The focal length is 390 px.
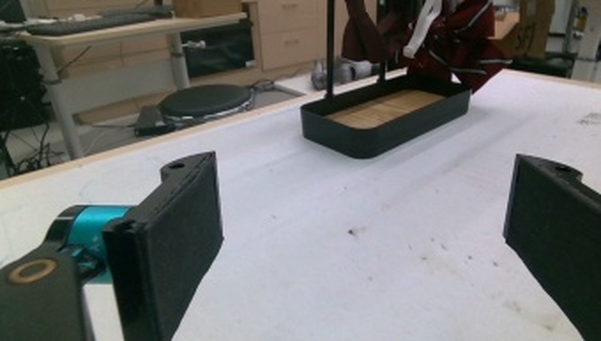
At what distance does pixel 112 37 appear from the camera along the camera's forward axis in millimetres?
1256

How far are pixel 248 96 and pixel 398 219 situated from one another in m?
1.11

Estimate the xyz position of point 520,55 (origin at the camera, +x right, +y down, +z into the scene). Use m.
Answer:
(1.214, -0.633, 2.011)

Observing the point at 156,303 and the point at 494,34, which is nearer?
the point at 156,303

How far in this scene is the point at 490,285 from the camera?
0.20m

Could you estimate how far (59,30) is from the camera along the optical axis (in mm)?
1237

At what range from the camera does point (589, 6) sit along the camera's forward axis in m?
1.72

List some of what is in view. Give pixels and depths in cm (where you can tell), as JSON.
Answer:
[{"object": "tray", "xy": [352, 133], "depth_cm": 34.5}, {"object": "ties", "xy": [453, 36]}]

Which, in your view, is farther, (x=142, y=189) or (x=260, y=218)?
(x=142, y=189)

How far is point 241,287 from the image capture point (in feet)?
0.72

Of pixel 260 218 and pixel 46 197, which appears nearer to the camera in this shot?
pixel 260 218

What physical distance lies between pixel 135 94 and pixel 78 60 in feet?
1.66

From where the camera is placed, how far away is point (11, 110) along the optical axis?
2126mm

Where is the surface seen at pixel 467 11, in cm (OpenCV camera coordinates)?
(19.5, -18.6, 42.8)

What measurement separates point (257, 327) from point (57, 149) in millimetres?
2083

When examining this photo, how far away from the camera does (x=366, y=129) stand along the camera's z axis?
13.36 inches

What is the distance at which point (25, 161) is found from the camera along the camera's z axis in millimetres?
1818

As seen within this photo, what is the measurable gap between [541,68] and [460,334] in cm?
220.2
